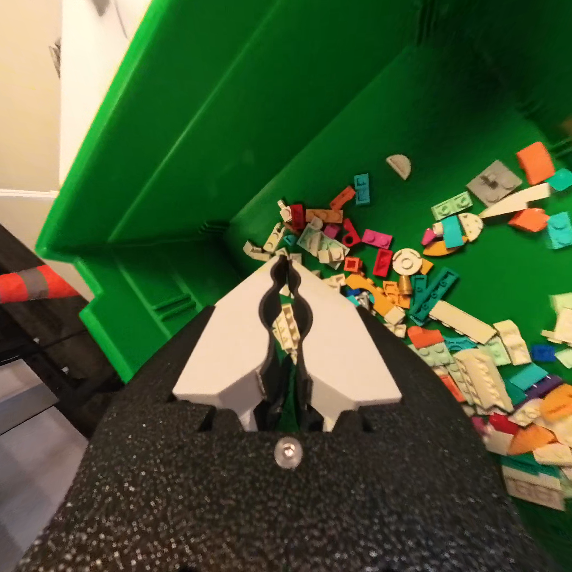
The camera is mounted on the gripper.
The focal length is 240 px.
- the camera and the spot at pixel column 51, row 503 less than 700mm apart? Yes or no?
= no
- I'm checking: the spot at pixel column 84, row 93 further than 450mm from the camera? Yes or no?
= no
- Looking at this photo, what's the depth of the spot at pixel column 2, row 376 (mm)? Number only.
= 1745
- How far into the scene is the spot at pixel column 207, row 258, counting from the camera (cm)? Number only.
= 17.4
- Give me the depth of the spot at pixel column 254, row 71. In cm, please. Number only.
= 8.8
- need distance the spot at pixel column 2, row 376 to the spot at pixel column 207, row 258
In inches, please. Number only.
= 103.7
